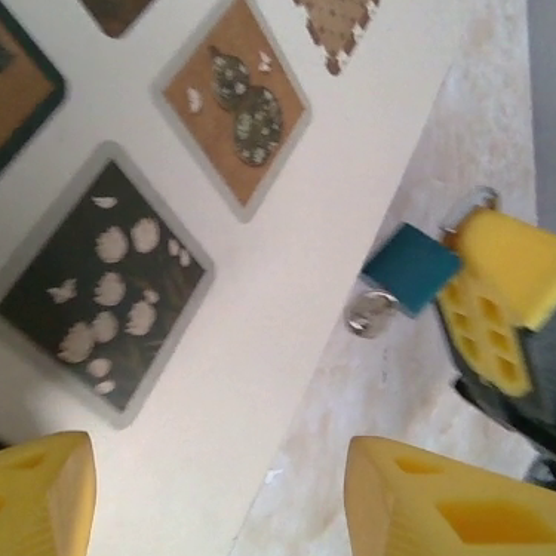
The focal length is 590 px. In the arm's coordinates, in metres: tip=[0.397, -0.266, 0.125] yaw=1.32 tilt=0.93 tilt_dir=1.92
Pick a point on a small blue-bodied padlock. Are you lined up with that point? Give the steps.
Small blue-bodied padlock: pixel (414, 269)
Spot straight below the gripper: (132, 435)
Error right in the image: about 0.118 m
Error up in the image: about 0.030 m
Image right, in the arm's axes = (cos(yaw), sin(yaw)) = (cos(1.32), sin(1.32)) = (0.248, 0.969)
Image up, in the arm's axes = (-sin(yaw), cos(yaw)) = (-0.969, 0.248)
Move = error right * image right + error up * image up = 0.118 * (0.248, 0.969) + 0.030 * (-0.969, 0.248) = (0.000, 0.122) m
Target = tip + move = (0.397, -0.266) + (0.000, 0.122) = (0.397, -0.144) m
Length of the move = sqrt(0.000^2 + 0.122^2) = 0.122 m
Lined up (within 0.02 m)? 0.122 >= 0.02, so no
